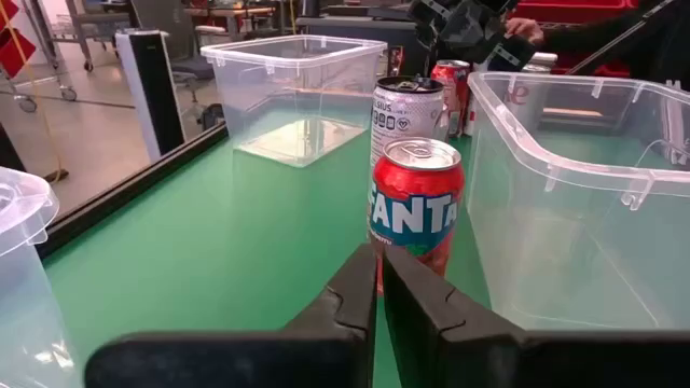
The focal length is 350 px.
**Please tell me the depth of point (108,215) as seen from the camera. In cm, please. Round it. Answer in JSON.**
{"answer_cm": 39}

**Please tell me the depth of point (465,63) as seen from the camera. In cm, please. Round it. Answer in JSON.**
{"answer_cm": 58}

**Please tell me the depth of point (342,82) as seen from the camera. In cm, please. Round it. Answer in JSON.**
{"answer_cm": 47}

